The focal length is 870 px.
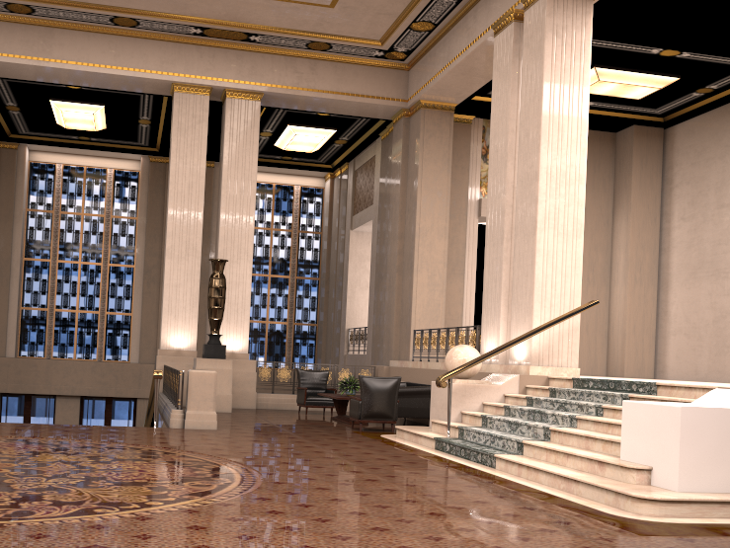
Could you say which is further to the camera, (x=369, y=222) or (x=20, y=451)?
(x=369, y=222)

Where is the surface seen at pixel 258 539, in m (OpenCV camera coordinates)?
(-0.60, 1.50, 4.81)

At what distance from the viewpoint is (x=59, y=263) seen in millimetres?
23416

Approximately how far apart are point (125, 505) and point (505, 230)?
335 inches

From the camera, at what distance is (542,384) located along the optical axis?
38.8 feet

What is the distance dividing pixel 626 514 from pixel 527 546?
5.52 feet

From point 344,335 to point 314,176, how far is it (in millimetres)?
5273

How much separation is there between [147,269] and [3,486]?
58.0ft

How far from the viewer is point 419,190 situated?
1776 centimetres

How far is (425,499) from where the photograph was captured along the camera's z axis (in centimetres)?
666

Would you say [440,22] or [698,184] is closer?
[440,22]

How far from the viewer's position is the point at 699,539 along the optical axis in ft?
18.5

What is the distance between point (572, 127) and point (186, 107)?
27.1ft

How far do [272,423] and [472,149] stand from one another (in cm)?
826

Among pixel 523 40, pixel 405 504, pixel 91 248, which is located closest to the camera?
pixel 405 504

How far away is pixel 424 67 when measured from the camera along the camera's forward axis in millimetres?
17522

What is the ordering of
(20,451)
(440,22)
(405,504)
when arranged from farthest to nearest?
1. (440,22)
2. (20,451)
3. (405,504)

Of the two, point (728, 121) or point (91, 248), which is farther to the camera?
point (91, 248)

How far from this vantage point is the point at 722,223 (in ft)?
56.8

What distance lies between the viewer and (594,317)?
63.5ft

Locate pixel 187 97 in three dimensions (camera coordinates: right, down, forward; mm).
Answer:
(-3534, -3499, 17381)

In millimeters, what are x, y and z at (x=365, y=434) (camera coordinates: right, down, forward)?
(1, 2284, 12242)

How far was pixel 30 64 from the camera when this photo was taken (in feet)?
54.0
